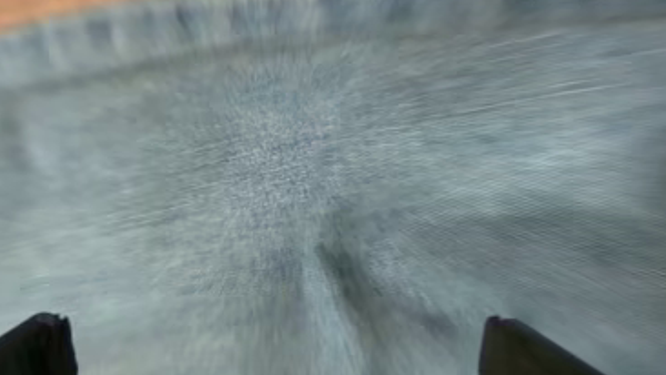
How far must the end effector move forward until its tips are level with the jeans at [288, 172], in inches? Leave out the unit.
2.6

